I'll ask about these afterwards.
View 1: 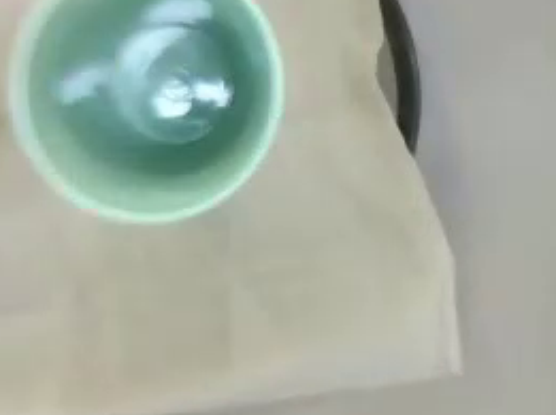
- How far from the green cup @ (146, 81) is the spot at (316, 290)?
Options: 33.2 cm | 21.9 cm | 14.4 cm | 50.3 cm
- 14.4 cm
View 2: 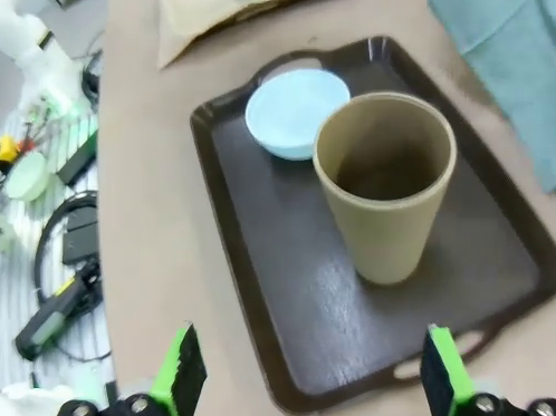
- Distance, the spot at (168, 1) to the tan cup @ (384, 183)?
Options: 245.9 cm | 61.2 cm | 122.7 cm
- 61.2 cm
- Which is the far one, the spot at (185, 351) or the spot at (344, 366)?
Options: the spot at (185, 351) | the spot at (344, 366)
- the spot at (344, 366)
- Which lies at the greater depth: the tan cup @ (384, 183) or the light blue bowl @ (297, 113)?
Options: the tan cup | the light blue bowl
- the light blue bowl
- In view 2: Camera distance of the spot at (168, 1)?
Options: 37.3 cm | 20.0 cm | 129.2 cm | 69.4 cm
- 69.4 cm
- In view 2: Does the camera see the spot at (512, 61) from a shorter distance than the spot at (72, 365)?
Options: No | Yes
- Yes
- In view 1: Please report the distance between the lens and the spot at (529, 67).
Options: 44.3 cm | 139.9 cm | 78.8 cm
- 44.3 cm
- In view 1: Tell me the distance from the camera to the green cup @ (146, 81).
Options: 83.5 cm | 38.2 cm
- 38.2 cm
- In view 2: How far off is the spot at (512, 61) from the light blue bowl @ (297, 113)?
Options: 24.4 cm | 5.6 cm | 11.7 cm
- 24.4 cm
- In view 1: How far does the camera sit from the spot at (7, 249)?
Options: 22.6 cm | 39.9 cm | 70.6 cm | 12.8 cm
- 39.9 cm
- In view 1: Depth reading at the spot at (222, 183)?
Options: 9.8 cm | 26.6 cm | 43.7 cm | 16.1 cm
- 26.6 cm
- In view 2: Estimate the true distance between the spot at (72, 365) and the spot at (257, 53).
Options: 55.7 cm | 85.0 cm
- 55.7 cm
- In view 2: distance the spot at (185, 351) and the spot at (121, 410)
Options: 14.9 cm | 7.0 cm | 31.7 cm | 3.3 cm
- 3.3 cm
